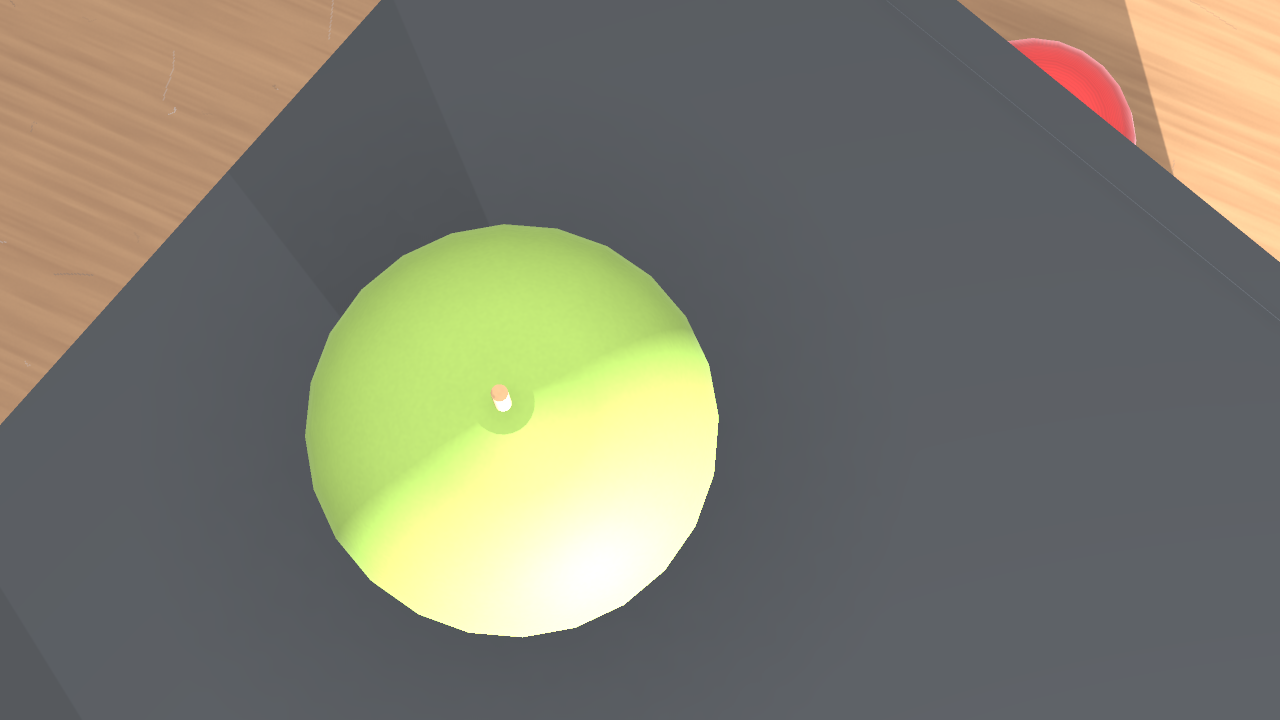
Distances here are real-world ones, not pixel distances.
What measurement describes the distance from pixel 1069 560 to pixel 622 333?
96 millimetres

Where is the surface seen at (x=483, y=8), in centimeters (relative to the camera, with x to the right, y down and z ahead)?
(-2.7, -6.1, 48.0)

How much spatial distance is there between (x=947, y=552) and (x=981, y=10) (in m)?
0.50

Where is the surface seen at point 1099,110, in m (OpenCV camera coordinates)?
(0.144, -0.078, 0.872)

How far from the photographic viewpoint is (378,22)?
480 millimetres

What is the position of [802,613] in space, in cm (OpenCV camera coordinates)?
(2.7, 4.2, 46.4)

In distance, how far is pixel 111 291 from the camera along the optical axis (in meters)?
0.92

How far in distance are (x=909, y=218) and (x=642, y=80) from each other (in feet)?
0.17

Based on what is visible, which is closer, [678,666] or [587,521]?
[587,521]

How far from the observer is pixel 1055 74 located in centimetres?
87.2

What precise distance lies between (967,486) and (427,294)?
0.10 metres

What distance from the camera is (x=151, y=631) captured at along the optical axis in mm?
464

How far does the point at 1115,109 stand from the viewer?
2.877ft

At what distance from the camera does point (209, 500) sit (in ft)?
1.53

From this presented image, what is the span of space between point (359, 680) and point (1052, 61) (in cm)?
47.3

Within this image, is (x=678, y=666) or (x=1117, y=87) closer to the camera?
(x=678, y=666)

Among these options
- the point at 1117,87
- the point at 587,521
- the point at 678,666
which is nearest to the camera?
the point at 587,521

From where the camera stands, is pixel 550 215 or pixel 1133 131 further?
pixel 1133 131

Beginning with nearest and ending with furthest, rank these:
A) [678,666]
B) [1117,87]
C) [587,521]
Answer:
[587,521]
[678,666]
[1117,87]

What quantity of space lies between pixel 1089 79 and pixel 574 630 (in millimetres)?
459

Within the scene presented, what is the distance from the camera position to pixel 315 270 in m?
0.47

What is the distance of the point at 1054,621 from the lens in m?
0.46

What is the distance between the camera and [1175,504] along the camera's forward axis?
466 millimetres
